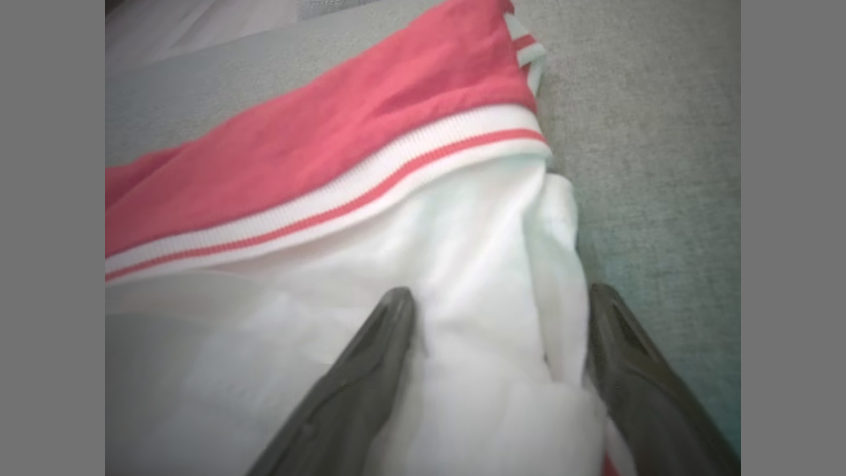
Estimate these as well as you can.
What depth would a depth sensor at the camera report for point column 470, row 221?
0.105m
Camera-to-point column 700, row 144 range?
0.104m
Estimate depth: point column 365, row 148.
0.119m
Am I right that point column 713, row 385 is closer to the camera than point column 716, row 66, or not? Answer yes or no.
yes
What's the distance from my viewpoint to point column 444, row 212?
0.107m
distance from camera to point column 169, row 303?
0.115m
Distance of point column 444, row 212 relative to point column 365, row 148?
0.029m
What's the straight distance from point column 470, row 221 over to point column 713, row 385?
0.062m
